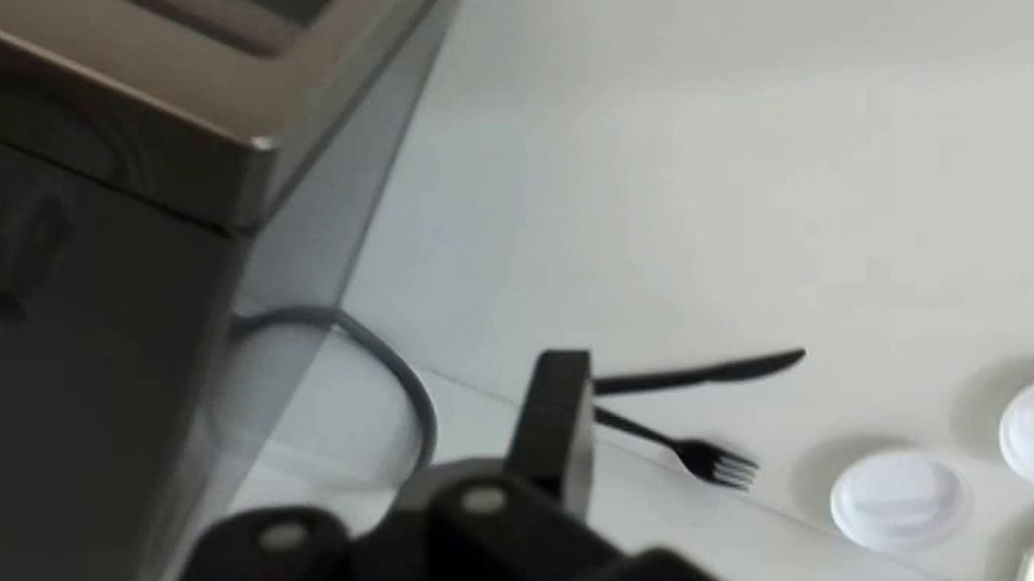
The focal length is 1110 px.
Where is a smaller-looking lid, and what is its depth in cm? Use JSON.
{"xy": [904, 499], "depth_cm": 72.6}
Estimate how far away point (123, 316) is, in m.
0.317
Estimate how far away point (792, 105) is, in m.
0.582
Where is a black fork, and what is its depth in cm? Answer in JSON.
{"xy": [714, 464], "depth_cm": 71.8}
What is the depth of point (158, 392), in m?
0.336
